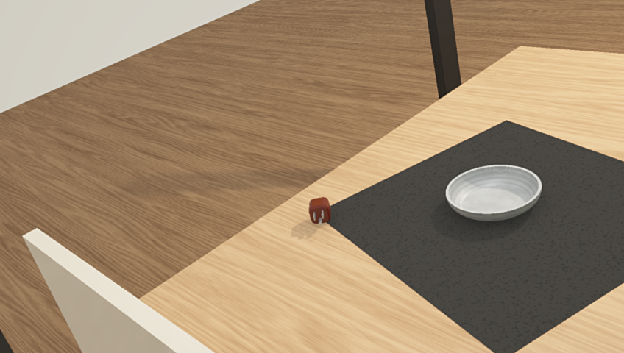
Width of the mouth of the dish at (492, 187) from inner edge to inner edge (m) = 0.125
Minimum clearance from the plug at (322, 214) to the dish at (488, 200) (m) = 0.177
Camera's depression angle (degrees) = 27
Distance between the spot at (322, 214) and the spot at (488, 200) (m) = 0.245
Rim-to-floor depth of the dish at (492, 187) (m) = 0.024
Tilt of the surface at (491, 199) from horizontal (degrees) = 0
